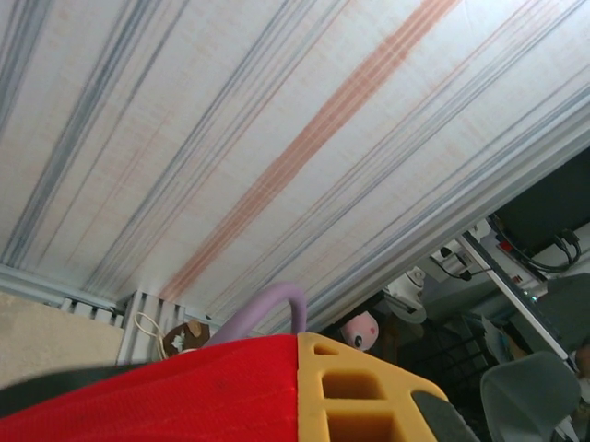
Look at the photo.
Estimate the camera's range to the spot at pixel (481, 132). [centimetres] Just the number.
46.2

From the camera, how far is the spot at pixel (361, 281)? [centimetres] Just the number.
60.5

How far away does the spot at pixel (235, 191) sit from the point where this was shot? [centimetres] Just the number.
48.4

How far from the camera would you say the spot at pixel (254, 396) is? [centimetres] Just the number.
6.3

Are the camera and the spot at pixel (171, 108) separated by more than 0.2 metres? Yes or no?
yes

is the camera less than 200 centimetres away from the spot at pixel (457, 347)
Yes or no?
no

